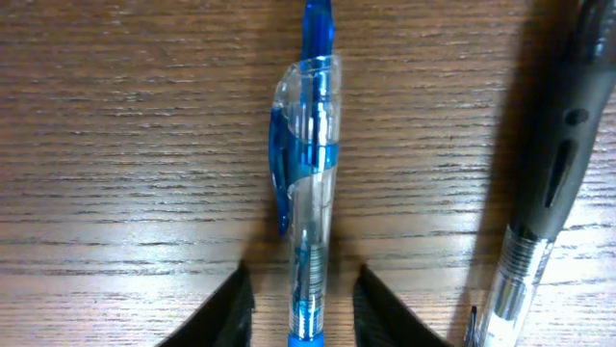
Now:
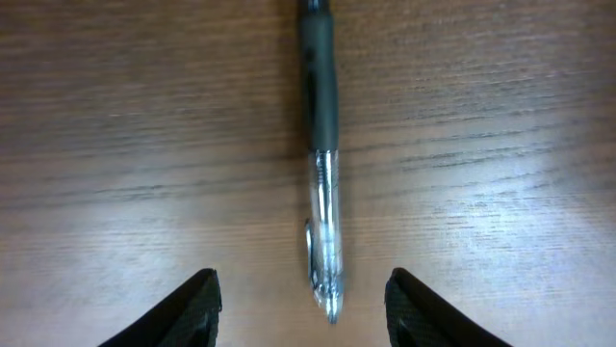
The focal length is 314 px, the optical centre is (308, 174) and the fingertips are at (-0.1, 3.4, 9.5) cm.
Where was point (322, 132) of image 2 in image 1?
[552, 217]
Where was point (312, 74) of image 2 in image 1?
[569, 143]
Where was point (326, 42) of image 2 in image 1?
[600, 103]
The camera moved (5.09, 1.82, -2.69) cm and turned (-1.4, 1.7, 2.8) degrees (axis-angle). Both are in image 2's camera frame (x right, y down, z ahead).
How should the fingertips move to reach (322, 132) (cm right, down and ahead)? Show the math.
Match in image 1: (552, 217)
Lens distortion: small
With the camera's turn undone = (552, 217) rotated by (1.4, -1.7, -2.8) degrees = (538, 197)
Disparity in x = 538 - 322 = 216 px
Pixels from centre = 538 - 308 = 230 px
Depth = (focal length * move right - pixels from centre * move ahead) / disparity = (314 * 5.09 - 230 * (-2.69)) / 216 = (1598.26 - (-618.7)) / 216 = 2216.96 / 216 = 10.3 cm
Right of the camera = (x - centre x) * depth / focal length = (322 - 308) * 10.3 / 314 = 0.5 cm
Down from the camera = (y - centre y) * depth / focal length = (132 - 174) * 10.3 / 314 = -1.4 cm
Offset = (right, down, depth) - fingertips = (0.5, -1.4, 10.3) - (-0.1, 3.4, 9.5) = (0.6, -4.8, 0.8) cm
Would the fingertips close on that exact spot? no
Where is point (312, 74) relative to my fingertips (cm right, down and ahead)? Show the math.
Match in image 1: (569, 143)
Lens distortion: small
With the camera's turn undone = (569, 143) rotated by (1.4, -1.7, -2.8) degrees = (552, 124)
Disparity in x = 552 - 312 = 240 px
Pixels from centre = 552 - 308 = 244 px
Depth = (focal length * move right - pixels from centre * move ahead) / disparity = (314 * 5.09 - 244 * (-2.69)) / 240 = (1598.26 - (-656.36)) / 240 = 2254.62 / 240 = 9.4 cm
Right of the camera = (x - centre x) * depth / focal length = (312 - 308) * 9.4 / 314 = 0.1 cm
Down from the camera = (y - centre y) * depth / focal length = (74 - 174) * 9.4 / 314 = -3.0 cm
Offset = (right, down, depth) - fingertips = (0.1, -3.0, 9.4) - (-0.1, 3.4, 9.5) = (0.2, -6.4, -0.1) cm
Would the fingertips close on that exact spot? no
